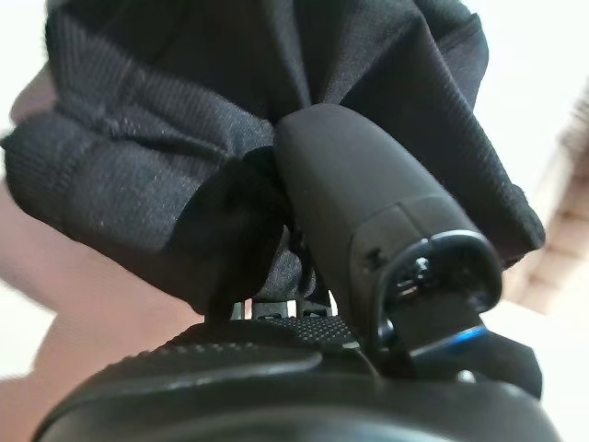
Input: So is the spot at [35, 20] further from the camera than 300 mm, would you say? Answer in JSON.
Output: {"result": false}
